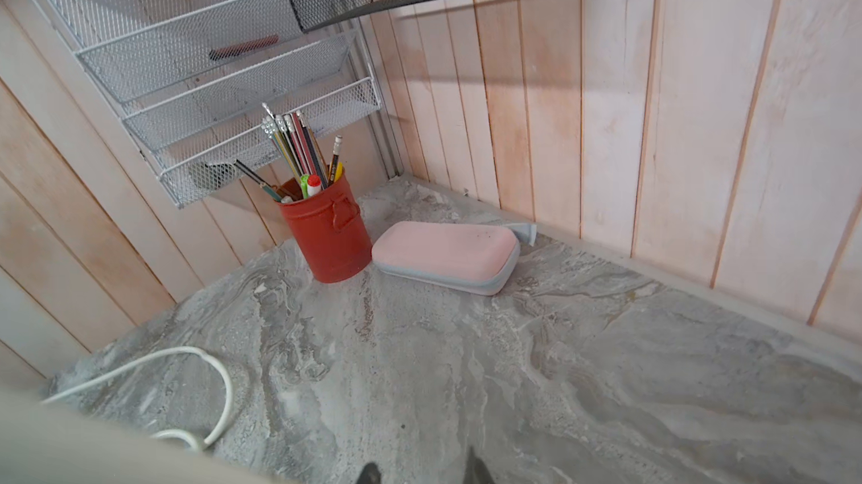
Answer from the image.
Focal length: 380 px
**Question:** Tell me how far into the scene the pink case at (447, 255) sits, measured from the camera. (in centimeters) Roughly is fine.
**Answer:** 42 cm

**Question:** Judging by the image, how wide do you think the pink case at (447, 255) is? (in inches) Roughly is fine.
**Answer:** 3 in

